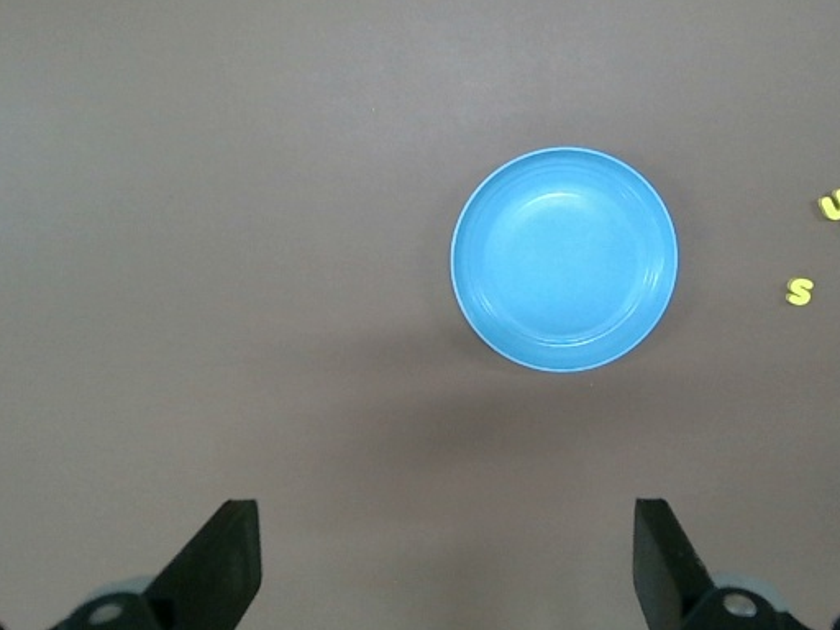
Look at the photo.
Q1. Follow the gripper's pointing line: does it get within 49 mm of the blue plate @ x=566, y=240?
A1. No

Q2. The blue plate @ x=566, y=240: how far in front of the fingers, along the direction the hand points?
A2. 0.412 m

